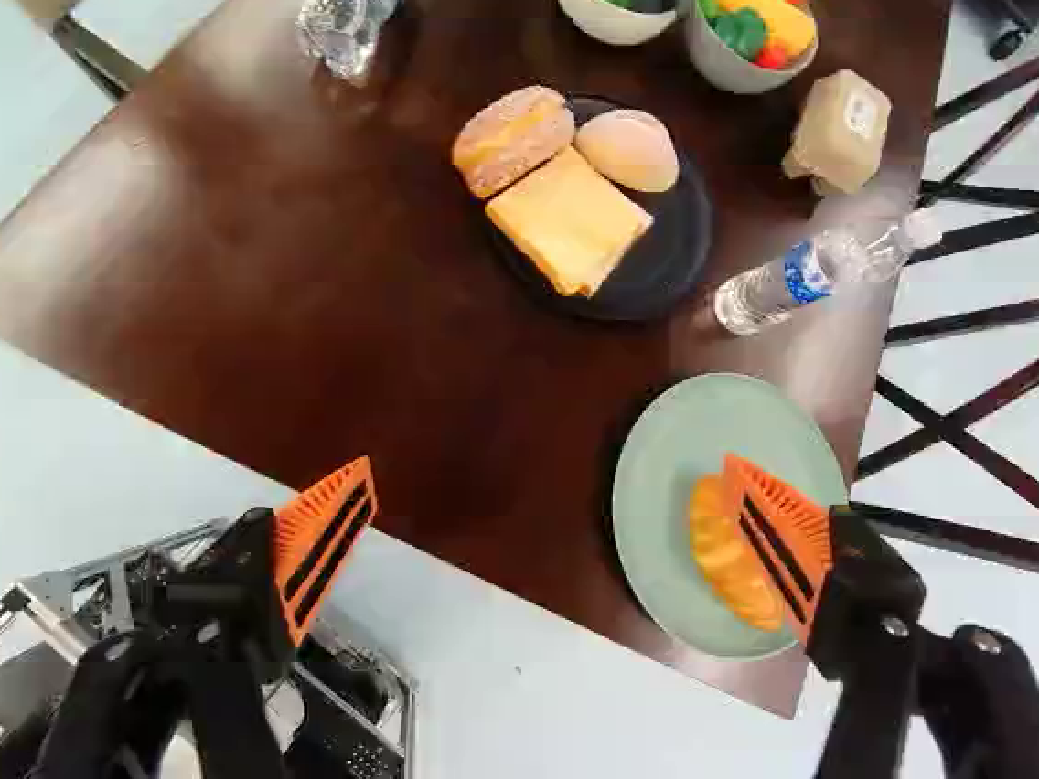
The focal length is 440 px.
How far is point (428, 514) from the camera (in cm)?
35.9
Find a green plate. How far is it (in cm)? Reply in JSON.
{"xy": [661, 481], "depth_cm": 41.0}
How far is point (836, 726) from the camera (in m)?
0.08
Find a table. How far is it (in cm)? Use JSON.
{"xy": [275, 266], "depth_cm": 36.3}
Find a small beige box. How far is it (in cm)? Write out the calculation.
Pixel: (838, 134)
Edges: (799, 119), (883, 151)
Size in pixels = √((883 - 799)² + (151 - 119)²) = 90 px
Actual size ≈ 10.1 cm
Distance from the camera = focal length · actual size / size in pixels = 440 · 10.1 / 90 = 49.4 cm
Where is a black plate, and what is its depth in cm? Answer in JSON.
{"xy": [675, 258], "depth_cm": 46.3}
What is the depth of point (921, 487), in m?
1.42
